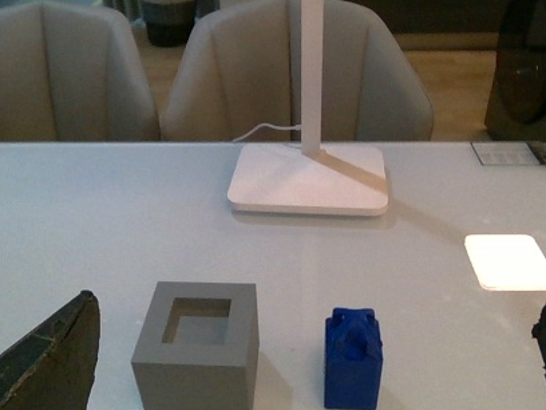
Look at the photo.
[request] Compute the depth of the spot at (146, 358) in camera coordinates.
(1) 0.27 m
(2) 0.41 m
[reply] 2
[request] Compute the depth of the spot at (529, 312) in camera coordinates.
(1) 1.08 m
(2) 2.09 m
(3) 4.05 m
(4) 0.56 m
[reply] 4
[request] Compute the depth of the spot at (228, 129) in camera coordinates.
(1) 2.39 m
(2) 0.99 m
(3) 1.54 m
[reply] 2
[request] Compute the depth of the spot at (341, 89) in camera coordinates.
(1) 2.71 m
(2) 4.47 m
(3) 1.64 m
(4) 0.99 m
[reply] 4
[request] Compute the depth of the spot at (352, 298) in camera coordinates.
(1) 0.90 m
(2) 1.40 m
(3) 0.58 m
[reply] 3
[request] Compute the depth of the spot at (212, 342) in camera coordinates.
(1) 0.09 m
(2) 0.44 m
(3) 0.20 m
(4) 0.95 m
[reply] 2
